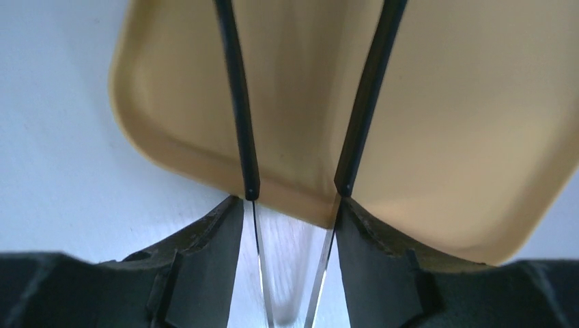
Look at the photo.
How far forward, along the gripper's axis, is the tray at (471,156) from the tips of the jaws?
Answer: roughly 2.1 centimeters
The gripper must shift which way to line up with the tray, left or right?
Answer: right
